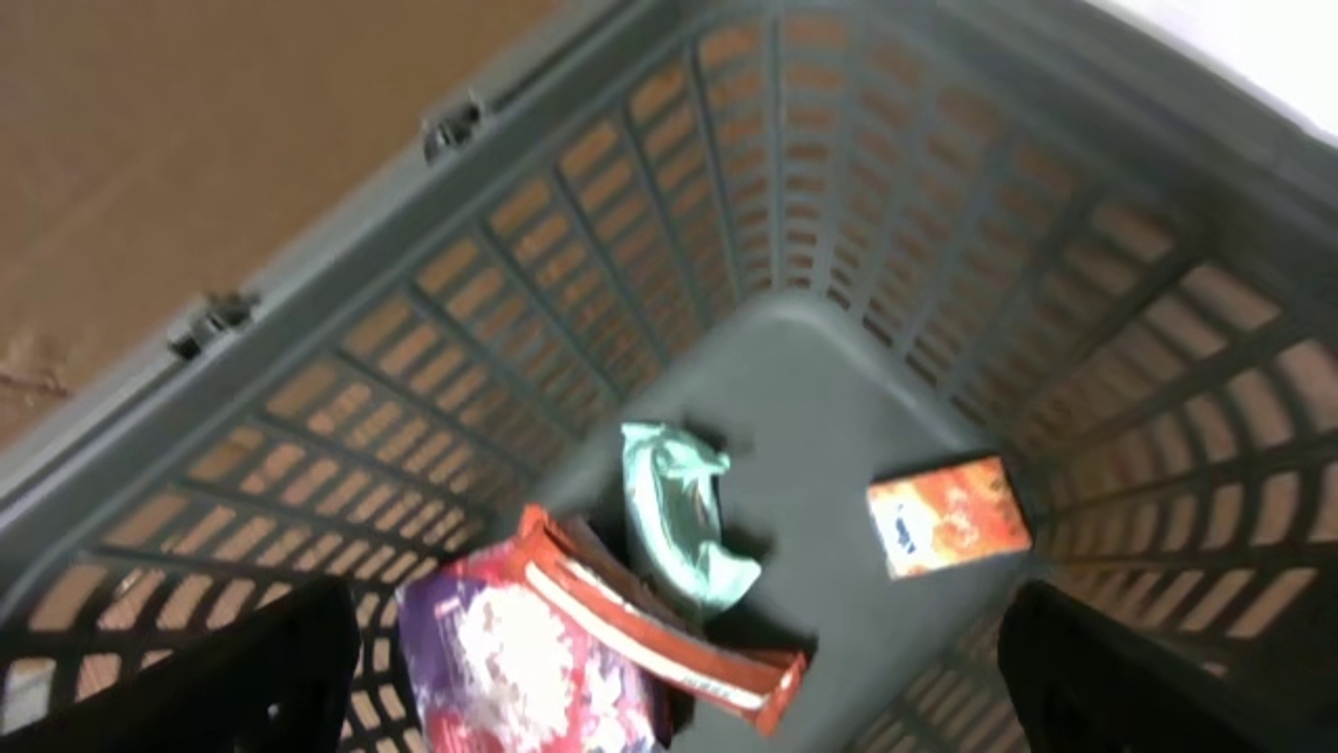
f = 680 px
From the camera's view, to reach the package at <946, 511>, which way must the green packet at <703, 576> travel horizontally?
right

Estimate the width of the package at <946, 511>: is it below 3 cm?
No.

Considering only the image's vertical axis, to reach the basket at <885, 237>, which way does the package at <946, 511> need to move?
up

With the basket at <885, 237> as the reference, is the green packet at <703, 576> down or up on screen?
down

